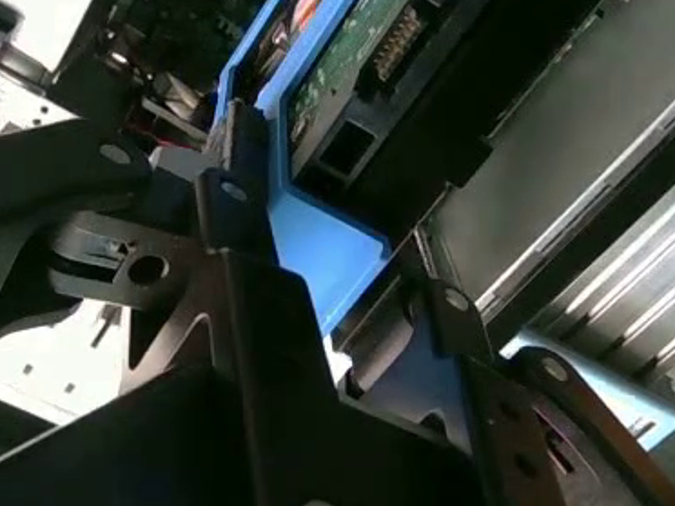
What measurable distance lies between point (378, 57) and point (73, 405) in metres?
0.579

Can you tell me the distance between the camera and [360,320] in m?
0.138

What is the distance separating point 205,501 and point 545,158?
373 mm

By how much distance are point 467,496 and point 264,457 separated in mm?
28

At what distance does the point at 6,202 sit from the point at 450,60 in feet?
0.241

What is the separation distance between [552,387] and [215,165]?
0.219ft

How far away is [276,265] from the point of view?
10.1 centimetres

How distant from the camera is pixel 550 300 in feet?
1.199

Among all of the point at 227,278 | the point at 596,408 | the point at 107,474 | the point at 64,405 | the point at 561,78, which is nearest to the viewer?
the point at 107,474

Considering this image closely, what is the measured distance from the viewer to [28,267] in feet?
0.322

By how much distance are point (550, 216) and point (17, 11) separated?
0.264 metres

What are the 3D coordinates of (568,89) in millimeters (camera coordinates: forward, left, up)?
(439, -136, 97)

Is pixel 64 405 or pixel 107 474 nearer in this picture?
pixel 107 474

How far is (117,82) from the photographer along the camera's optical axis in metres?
0.361

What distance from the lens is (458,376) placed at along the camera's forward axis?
10.4 cm

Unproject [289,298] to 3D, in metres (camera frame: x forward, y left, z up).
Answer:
(0.093, 0.006, -0.006)

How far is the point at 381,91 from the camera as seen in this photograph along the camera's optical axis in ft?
0.406

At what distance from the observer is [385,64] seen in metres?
0.123

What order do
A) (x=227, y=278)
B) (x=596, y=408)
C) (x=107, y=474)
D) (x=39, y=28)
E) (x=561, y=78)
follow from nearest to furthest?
(x=107, y=474) → (x=227, y=278) → (x=596, y=408) → (x=39, y=28) → (x=561, y=78)

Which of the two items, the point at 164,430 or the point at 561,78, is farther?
the point at 561,78

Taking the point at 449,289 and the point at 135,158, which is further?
the point at 449,289

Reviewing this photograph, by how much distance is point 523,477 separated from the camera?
8.8cm

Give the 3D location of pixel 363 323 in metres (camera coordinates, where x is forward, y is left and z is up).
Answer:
(0.131, -0.004, -0.013)
